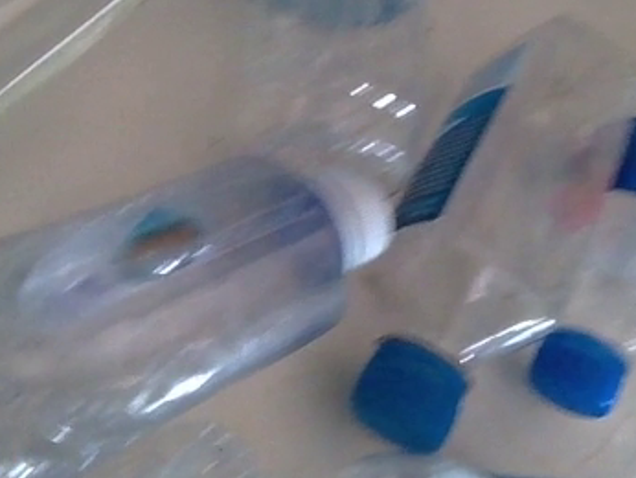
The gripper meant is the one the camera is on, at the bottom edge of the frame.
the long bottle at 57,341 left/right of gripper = left
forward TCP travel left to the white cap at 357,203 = 11 centimeters
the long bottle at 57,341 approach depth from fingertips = 5 centimeters
